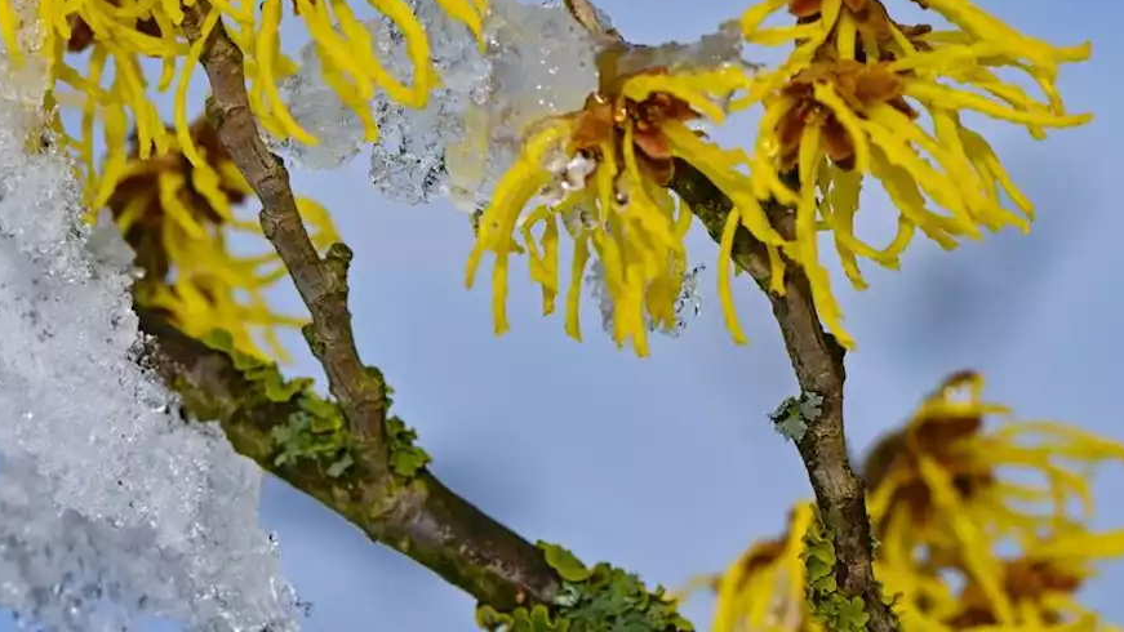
what depth is the tree branch near (298, 253) at
Options: 57.2 centimeters | 18.3 centimeters | 101.1 centimeters | 32.3 centimeters
-> 18.3 centimeters
what depth is the spot at (440, 152) at
Options: 9.4 centimeters | 17.9 centimeters
-> 17.9 centimeters
what depth is the flower cluster near (802, 130) at
Options: 33.0 centimeters | 17.0 centimeters
-> 17.0 centimeters
what depth is the spot at (840, 84) at
Options: 3.9 centimeters | 16.9 centimeters | 8.2 centimeters
-> 16.9 centimeters
what depth is the spot at (190, 449) at
Options: 13.5 centimeters | 20.6 centimeters
-> 20.6 centimeters
what depth is the spot at (78, 324) at
Options: 9.3 centimeters | 42.8 centimeters | 19.9 centimeters
-> 19.9 centimeters
